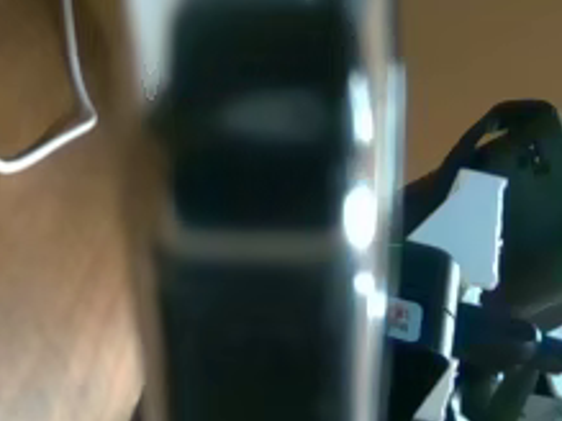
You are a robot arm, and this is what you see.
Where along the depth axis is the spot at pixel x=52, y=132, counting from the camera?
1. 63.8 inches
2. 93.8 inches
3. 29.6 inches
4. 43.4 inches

3.

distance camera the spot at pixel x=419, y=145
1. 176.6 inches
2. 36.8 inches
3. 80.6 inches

2.

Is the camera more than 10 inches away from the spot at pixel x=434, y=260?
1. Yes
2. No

2.

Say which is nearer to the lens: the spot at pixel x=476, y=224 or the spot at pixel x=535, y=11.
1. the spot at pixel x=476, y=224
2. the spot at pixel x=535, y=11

1.

